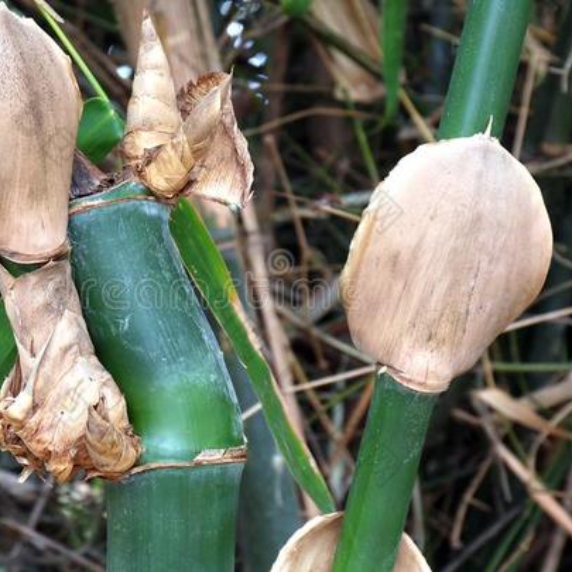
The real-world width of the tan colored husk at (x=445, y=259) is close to 4.3 in.
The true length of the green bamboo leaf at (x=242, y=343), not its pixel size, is 7.2 in.
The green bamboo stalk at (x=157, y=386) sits 31.9 in from the camera.
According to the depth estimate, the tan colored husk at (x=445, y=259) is 29.4 in from the camera.
